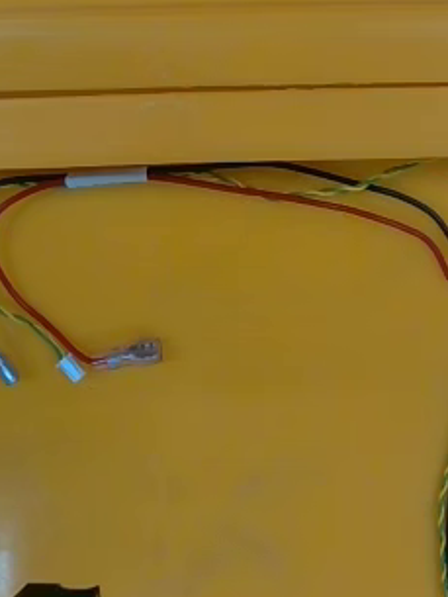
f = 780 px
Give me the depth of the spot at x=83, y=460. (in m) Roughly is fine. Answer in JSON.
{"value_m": 0.26}
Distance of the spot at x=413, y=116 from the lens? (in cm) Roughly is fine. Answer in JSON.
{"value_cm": 16}
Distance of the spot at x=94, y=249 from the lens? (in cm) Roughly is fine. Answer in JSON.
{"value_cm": 24}
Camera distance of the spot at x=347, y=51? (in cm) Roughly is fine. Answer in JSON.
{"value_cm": 16}
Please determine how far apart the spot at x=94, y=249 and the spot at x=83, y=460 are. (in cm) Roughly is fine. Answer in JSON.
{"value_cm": 7}
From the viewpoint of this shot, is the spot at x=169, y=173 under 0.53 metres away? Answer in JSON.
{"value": true}
